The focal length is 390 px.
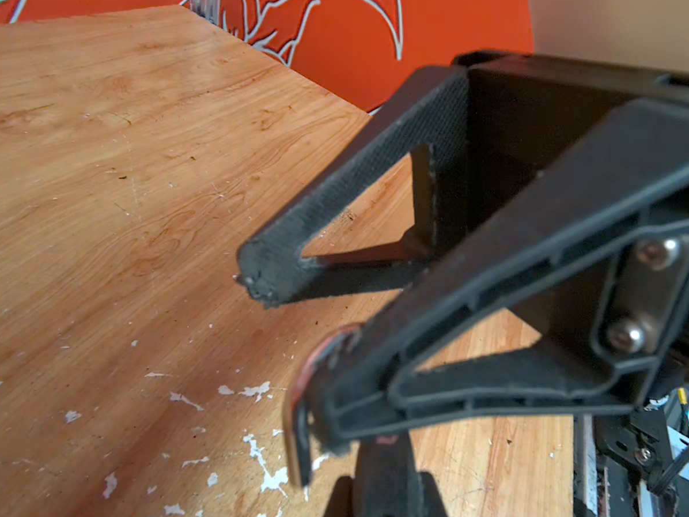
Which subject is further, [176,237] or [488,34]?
[488,34]

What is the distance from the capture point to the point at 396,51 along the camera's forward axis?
62.4 centimetres

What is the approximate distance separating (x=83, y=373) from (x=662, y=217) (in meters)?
0.289

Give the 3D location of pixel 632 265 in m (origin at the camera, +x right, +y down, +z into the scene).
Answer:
(0.061, 0.002, 0.077)

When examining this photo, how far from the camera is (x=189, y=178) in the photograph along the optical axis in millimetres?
392

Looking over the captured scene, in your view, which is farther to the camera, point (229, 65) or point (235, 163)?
point (229, 65)

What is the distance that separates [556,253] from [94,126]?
1.494 feet

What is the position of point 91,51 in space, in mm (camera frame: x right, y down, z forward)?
(-293, -226, 494)

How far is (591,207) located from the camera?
61 mm

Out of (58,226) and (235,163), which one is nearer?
(58,226)

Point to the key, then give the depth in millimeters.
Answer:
(383,510), 70 millimeters

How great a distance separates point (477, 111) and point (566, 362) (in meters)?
0.069

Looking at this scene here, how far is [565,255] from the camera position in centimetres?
6.6

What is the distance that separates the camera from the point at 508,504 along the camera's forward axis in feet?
0.832

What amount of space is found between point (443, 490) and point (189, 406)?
0.172m

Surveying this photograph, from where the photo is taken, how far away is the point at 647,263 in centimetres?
7.4

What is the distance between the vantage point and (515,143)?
0.103 meters

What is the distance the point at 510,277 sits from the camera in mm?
67
